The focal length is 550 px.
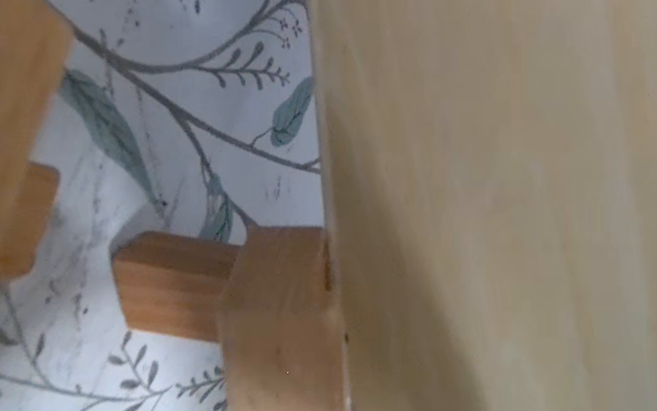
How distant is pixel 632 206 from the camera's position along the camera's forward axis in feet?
0.297

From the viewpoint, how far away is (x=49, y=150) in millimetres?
108

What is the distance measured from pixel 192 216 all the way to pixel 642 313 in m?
0.105

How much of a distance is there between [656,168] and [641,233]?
10 millimetres

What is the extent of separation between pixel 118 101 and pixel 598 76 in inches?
3.74

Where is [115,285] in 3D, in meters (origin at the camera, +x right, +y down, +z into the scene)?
(-0.049, 0.017, 0.129)

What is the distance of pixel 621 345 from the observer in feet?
0.300

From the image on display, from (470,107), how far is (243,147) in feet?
0.279

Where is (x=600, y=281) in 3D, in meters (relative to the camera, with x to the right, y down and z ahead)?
(0.044, 0.011, 0.092)

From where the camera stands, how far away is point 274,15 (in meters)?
0.165

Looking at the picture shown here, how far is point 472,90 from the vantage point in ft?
0.306

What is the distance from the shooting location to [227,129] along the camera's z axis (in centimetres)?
15.5

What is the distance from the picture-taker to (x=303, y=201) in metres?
0.200

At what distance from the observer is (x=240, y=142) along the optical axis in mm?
161

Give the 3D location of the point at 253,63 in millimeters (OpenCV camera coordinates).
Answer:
(-22, -39, 160)

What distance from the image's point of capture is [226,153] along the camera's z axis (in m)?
0.156
